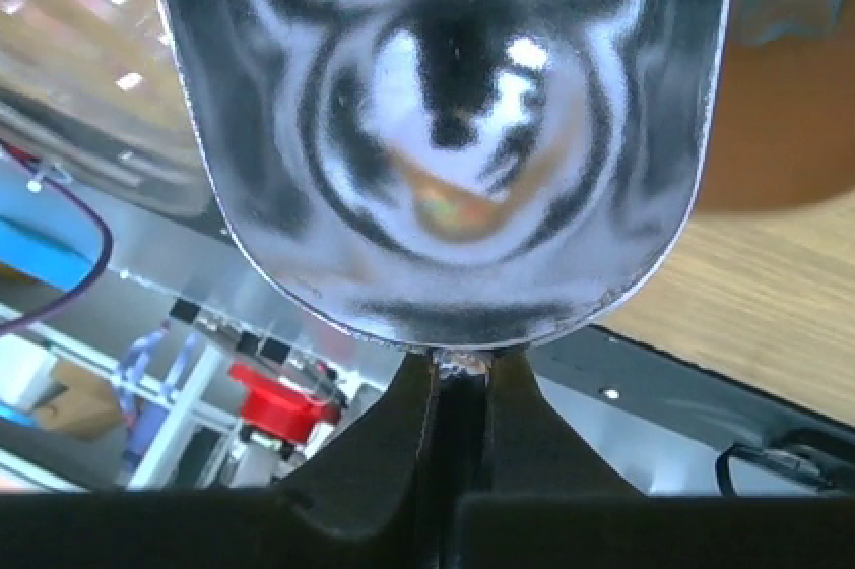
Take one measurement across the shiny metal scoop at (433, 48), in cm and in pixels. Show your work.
Physical size ≈ 5.4 cm
Edge pixels: (175, 48), (717, 48)
Size in pixels = 717 - 175 = 542 px
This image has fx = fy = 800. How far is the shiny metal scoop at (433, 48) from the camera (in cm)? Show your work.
Depth = focal length * physical size / size in pixels = 800 * 5.4 / 542 = 8.0 cm
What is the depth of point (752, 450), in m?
0.433
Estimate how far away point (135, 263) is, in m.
0.824
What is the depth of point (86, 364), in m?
2.106
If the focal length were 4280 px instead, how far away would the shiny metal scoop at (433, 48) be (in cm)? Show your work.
Depth = focal length * physical size / size in pixels = 4280 * 5.4 / 542 = 42.6 cm
